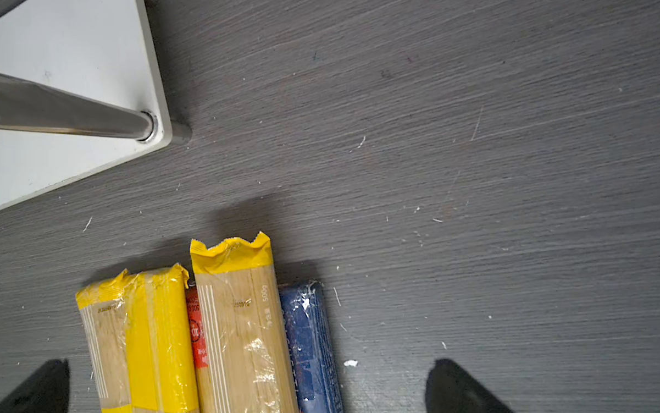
1. Tell me the distance from the viewpoint to pixel column 421, row 174. Give it in centimeters.
34.7
2. Camera-to-pixel column 355, row 179 range, in centimeters?
35.8
3. What's the range from the camera to pixel column 167, row 396, in centimeters?
35.5
